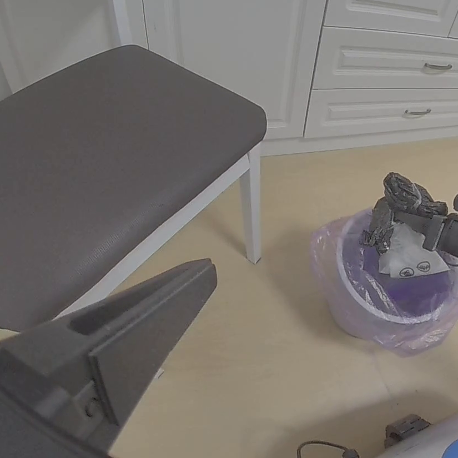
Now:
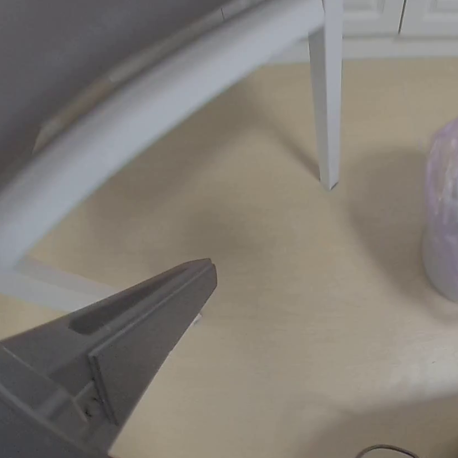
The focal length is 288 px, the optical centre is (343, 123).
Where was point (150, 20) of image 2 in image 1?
[179, 196]
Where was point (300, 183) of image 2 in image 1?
[232, 261]
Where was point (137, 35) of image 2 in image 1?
[174, 203]
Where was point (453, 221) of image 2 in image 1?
[335, 277]
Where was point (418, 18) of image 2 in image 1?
[317, 125]
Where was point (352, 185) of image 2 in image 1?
[272, 260]
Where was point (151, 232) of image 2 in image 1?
hidden
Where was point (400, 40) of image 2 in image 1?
[305, 141]
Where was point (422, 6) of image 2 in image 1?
[320, 117]
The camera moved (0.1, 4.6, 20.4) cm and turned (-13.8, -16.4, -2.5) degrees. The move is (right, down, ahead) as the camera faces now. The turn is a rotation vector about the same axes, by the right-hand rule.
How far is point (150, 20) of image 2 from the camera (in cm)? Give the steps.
In image 1: (179, 196)
Lens distortion: too large to triangulate
Depth ≈ 11.2 cm
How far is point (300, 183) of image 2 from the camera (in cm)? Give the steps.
In image 1: (232, 261)
Lens distortion: too large to triangulate
Depth ≈ 53.0 cm
